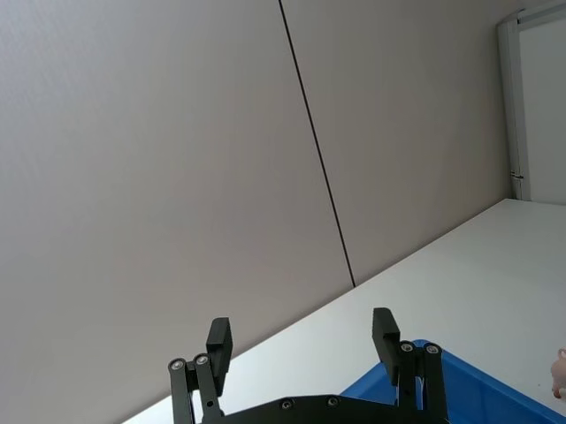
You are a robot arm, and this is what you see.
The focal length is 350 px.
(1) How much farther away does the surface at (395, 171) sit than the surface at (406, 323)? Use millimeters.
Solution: About 129 millimetres
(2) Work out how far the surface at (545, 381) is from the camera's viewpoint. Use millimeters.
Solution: About 360 millimetres
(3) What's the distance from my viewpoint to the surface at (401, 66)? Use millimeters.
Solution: About 594 millimetres
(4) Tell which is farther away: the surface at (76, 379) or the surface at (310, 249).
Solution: The surface at (310, 249)
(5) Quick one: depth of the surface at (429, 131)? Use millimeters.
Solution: About 643 millimetres
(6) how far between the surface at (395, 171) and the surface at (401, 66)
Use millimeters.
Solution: About 180 millimetres
